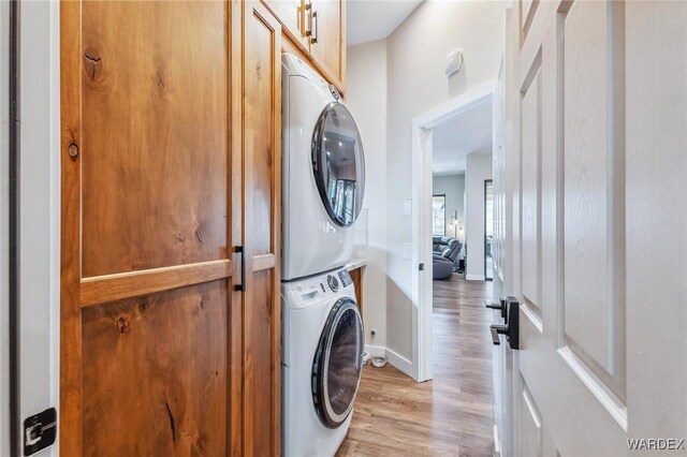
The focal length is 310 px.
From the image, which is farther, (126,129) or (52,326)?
(126,129)

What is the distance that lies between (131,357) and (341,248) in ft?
3.43

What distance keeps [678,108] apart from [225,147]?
0.96m

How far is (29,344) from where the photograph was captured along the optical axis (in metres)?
0.43

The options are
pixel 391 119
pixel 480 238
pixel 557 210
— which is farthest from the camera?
pixel 480 238

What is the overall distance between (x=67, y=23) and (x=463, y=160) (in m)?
7.53

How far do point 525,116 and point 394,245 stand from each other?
1.92 meters

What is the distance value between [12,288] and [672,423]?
77cm

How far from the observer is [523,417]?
0.89 m

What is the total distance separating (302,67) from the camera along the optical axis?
1366 millimetres

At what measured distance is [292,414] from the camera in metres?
1.29

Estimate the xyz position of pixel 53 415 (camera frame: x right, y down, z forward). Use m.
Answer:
(-0.43, 0.28, 0.46)

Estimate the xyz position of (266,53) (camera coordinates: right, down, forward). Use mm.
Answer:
(-289, -660, 1170)

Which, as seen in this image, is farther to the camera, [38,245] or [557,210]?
[557,210]

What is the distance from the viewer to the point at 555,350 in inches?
24.1

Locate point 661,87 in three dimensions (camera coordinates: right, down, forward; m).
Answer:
(0.32, -0.14, 0.31)

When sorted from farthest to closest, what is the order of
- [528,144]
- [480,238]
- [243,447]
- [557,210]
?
[480,238] > [243,447] > [528,144] > [557,210]

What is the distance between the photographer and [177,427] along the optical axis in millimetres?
801

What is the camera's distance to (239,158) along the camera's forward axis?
39.8 inches

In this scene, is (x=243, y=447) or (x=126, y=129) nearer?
(x=126, y=129)

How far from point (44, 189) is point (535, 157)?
0.96m

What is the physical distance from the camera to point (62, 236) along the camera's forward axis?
20.6 inches

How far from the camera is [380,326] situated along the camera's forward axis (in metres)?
2.84
